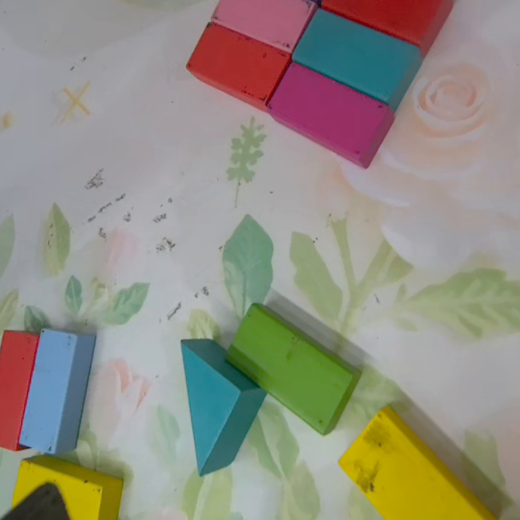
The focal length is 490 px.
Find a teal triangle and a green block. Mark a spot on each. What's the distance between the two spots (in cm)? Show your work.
Teal triangle: at (223, 393), depth ≈ 22.1 cm
Green block: at (277, 357), depth ≈ 23.1 cm
Difference across the image ≈ 2.6 cm
Depth difference = 23.1 − 22.1 = 1.0 cm
Straight-line distance = √(difference across the image² + depth difference²) = √(2.6² + 1.0²) = 2.8 cm
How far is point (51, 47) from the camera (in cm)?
35.1
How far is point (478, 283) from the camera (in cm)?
21.9
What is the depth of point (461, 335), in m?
0.22
